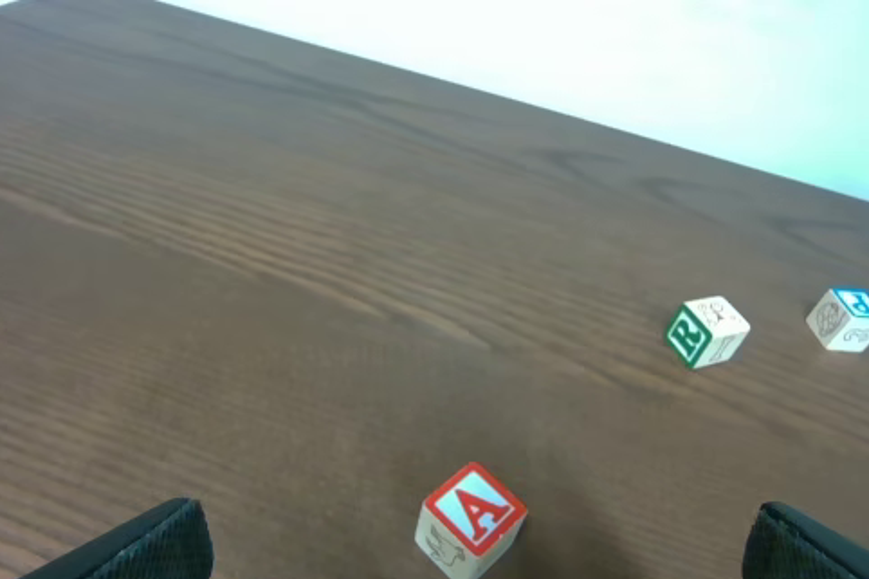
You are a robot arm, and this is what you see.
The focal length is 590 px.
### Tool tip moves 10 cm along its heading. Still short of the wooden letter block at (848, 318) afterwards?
Yes

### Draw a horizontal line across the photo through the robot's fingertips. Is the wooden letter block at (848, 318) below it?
No

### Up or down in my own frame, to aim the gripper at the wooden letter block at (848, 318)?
down

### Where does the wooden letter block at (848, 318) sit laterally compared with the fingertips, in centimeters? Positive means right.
+23.5

